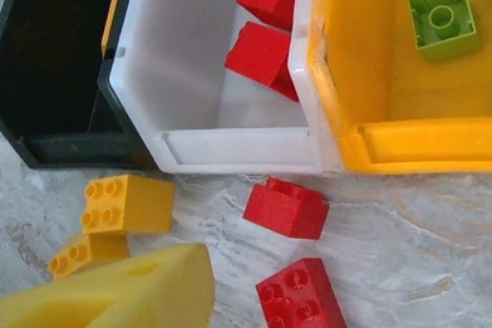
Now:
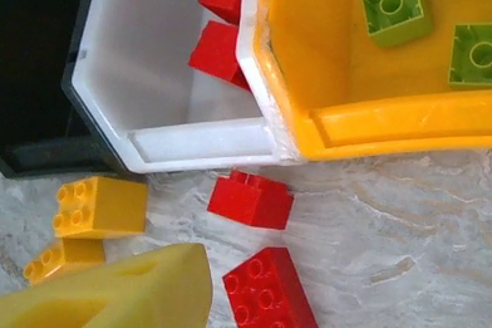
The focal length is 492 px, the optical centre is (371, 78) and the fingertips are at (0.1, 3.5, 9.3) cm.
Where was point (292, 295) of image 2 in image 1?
[326, 307]
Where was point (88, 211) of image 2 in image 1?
[118, 210]
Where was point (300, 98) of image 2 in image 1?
[349, 112]
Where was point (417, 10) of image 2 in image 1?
[468, 26]
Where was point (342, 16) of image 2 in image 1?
[387, 27]
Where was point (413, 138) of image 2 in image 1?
[465, 160]
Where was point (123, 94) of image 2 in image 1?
[159, 94]
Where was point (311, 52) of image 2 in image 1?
[360, 64]
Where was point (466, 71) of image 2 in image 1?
out of view
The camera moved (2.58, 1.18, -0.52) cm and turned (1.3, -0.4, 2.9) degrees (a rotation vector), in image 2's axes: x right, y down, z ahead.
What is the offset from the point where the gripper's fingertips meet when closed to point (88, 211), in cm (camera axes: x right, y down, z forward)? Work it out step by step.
Match in image 1: (118, 210)
Lens distortion: small
With the camera's turn undone = (118, 210) rotated by (-1.3, 0.4, -2.9) degrees = (128, 234)
Disparity in x = 128 - 88 = 40 px
Pixels from centre = 128 - 371 = -243 px
Depth = (focal length * move right - pixels from centre * move ahead) / disparity = (492 * 2.58 - (-243) * (-0.52)) / 40 = (1269.36 - 126.36) / 40 = 1143 / 40 = 28.6 cm
Right of the camera: about -16.7 cm
Down from the camera: about 7.8 cm
From the fingertips = (right, down, depth) - fingertips = (-16.7, 7.8, 28.6) - (0.1, 3.5, 9.3) = (-16.8, 4.3, 19.3) cm
Between the fingers? no
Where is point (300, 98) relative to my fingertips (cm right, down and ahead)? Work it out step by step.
Match in image 1: (349, 112)
Lens distortion: small
With the camera's turn undone = (349, 112) rotated by (-1.3, 0.4, -2.9) degrees = (354, 124)
Disparity in x = 354 - 300 = 54 px
Pixels from centre = 354 - 371 = -17 px
Depth = (focal length * move right - pixels from centre * move ahead) / disparity = (492 * 2.58 - (-17) * (-0.52)) / 54 = (1269.36 - 8.84) / 54 = 1260.52 / 54 = 23.3 cm
Right of the camera = (x - centre x) * depth / focal length = (300 - 371) * 23.3 / 492 = -3.4 cm
Down from the camera = (y - centre y) * depth / focal length = (98 - 78) * 23.3 / 492 = 0.9 cm
From the fingertips = (right, down, depth) - fingertips = (-3.4, 0.9, 23.3) - (0.1, 3.5, 9.3) = (-3.5, -2.6, 14.0) cm
Between the fingers? no
